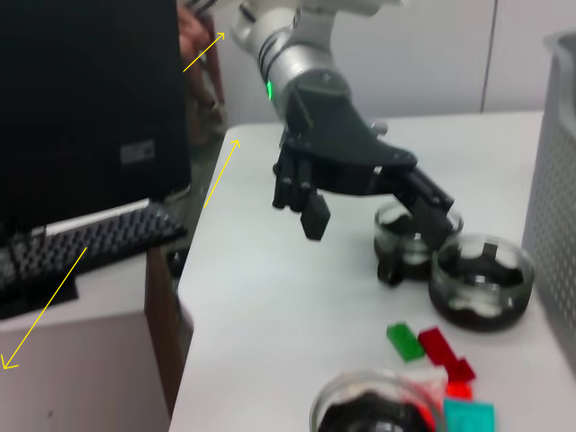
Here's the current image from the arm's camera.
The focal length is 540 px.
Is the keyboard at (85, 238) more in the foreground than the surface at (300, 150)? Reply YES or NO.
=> NO
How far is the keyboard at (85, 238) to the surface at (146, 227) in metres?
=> 0.094
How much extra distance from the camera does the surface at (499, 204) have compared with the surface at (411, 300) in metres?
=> 0.118
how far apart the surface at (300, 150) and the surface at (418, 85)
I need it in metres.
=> 0.481
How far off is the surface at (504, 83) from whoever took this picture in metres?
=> 0.800
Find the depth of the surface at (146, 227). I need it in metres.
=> 0.904
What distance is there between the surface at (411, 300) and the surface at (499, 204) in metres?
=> 0.185
